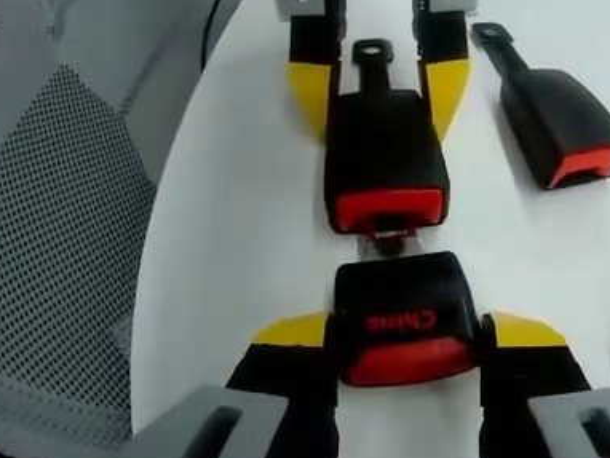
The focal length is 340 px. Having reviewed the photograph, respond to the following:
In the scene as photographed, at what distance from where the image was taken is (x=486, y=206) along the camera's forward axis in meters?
0.147

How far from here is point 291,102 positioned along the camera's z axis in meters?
0.211

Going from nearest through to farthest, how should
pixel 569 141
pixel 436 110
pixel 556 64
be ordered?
pixel 569 141, pixel 436 110, pixel 556 64

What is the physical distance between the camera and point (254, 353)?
9.0cm

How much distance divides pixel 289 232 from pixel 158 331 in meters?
0.086

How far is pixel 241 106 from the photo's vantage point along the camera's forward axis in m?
0.220

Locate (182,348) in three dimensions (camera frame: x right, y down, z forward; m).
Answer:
(-0.061, 0.057, 0.148)

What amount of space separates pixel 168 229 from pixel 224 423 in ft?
0.451

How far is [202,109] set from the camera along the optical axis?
228 mm

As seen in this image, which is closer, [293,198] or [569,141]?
[569,141]

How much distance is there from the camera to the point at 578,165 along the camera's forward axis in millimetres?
118

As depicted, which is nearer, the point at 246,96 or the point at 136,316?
the point at 136,316

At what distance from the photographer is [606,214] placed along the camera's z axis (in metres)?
0.126

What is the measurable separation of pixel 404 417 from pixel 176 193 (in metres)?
0.165

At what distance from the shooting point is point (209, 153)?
203 mm

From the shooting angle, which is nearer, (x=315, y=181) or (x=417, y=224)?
(x=417, y=224)

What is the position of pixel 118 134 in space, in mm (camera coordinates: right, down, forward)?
(-206, -87, 316)

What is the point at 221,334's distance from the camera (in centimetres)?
14.8

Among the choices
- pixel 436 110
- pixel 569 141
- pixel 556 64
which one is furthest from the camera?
pixel 556 64

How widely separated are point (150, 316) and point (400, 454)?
0.129 m

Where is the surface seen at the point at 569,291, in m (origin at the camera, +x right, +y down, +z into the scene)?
(0.114, 0.034, 0.117)

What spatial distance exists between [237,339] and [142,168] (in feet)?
0.918

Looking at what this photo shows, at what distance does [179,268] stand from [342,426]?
0.351ft
